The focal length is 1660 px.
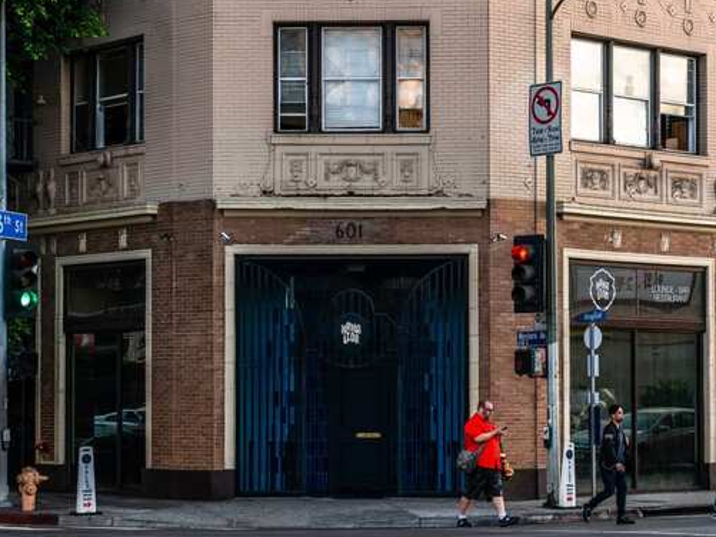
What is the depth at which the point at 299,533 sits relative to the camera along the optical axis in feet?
73.7

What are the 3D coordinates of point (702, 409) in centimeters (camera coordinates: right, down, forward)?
(621, 254, 2990)

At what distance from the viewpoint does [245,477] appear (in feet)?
89.4

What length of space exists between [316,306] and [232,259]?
1.59 m

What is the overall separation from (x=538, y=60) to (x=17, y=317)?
9571mm

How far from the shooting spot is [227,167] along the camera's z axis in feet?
89.7

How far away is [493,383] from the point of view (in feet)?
88.5

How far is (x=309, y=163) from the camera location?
27357mm

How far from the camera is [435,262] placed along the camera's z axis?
1077 inches

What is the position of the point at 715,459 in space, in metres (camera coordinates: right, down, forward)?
(6.42, 3.43, 29.83)

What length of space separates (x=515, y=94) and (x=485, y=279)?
10.3 ft

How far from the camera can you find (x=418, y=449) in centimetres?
2724

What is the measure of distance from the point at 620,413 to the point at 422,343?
4.26 metres

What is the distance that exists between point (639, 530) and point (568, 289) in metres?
6.87

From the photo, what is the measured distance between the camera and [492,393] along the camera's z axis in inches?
1061

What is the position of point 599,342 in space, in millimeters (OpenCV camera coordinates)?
(3825, 1165, 26278)

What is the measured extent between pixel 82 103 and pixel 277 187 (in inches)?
191

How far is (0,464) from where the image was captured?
26310mm
